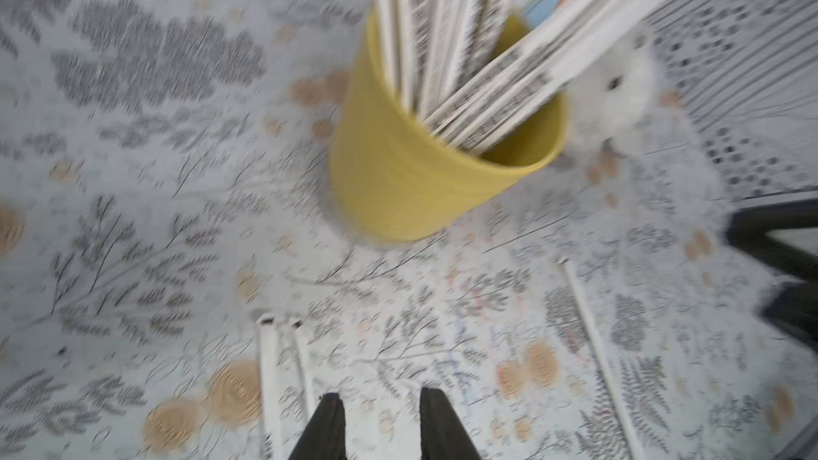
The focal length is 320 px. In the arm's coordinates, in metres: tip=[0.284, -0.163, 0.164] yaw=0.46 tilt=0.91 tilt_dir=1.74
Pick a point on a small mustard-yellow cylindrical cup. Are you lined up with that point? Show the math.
Small mustard-yellow cylindrical cup: pixel (406, 183)
Spot straight below the gripper: (307, 379)
Gap right in the image ≈ 0.027 m
Gap up in the image ≈ 0.090 m
Image right, in the arm's axes = (cos(yaw), sin(yaw)) = (cos(0.46), sin(0.46)) = (0.896, 0.444)
Image up, in the arm's axes = (-sin(yaw), cos(yaw)) = (-0.444, 0.896)
Move = gap right × image right + gap up × image up = 0.027 × (0.896, 0.444) + 0.090 × (-0.444, 0.896) = (-0.016, 0.093) m
Goal = tip + move = (0.284, -0.163) + (-0.016, 0.093) = (0.268, -0.070) m
Length of the move = √((-0.016)² + 0.093²) = 0.094 m
Lined up (within 0.02 m)? 0.094 ≥ 0.02, so no
